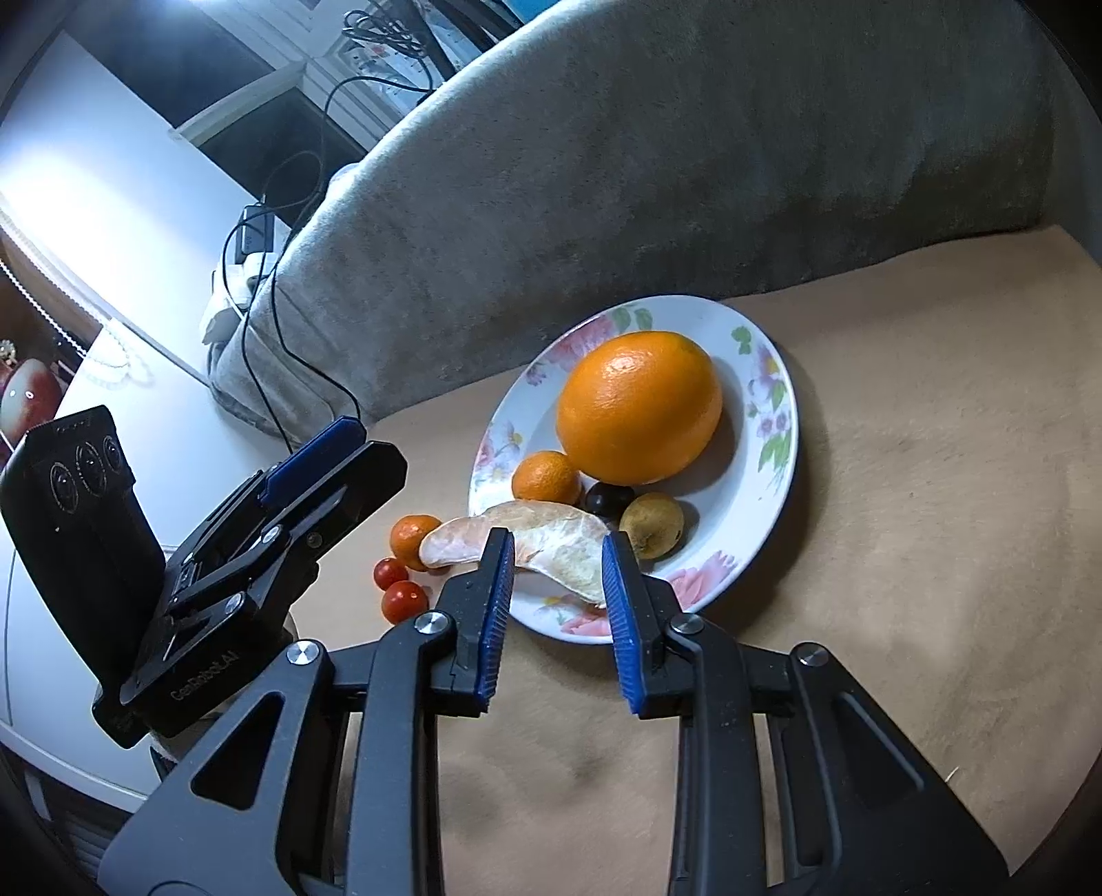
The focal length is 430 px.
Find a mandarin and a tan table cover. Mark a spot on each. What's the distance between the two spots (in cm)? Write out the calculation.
Mandarin: pixel (547, 475), depth ≈ 21.0 cm
Tan table cover: pixel (895, 551), depth ≈ 11.8 cm
Gap in the image plane ≈ 13.5 cm
Depth gap = 21.0 − 11.8 = 9.2 cm
Total distance = √(gap in the image plane² + depth gap²) = √(13.5² + 9.2²) = 16.3 cm
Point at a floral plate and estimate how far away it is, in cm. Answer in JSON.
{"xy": [771, 441], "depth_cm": 15.0}
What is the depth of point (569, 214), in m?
0.20
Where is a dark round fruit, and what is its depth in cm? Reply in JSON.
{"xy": [610, 497], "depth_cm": 19.3}
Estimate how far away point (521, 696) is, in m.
0.19
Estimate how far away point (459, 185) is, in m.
0.19
